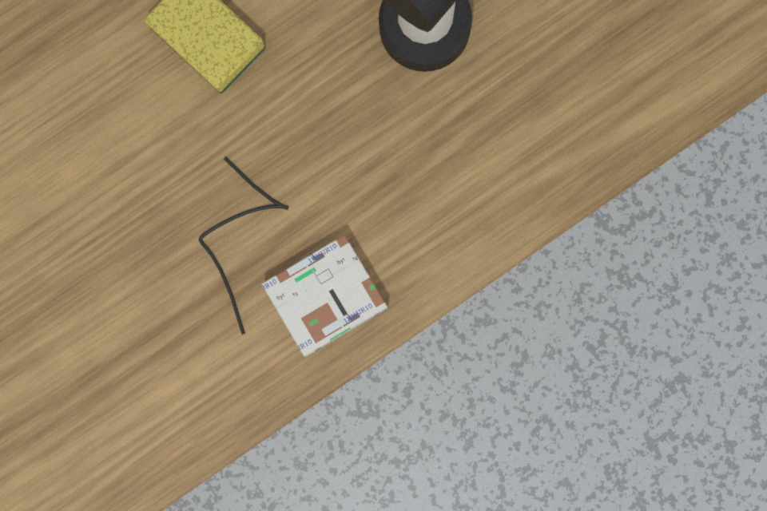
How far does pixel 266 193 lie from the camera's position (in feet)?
3.42

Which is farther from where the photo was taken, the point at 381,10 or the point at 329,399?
the point at 329,399

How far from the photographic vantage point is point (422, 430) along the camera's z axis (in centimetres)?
175.7

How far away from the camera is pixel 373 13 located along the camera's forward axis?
1057 millimetres

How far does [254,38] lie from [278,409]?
327 millimetres

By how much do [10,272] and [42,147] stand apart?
11.6cm

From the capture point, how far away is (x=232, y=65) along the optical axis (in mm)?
1030

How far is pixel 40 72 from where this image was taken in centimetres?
105.8

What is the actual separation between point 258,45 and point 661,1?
36.3cm

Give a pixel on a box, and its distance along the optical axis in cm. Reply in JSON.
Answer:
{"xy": [324, 295], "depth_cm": 100.7}

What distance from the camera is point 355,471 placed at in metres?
1.75

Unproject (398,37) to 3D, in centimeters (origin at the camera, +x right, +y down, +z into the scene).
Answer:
(1.3, -18.9, 101.9)

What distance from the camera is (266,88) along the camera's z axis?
1053mm

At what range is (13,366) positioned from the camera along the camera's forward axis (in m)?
1.03

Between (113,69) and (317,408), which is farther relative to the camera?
(317,408)

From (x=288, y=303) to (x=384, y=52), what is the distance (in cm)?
24.3

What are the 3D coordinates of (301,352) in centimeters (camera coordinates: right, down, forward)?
(-7.2, 8.5, 103.1)

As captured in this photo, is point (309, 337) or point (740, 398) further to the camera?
point (740, 398)
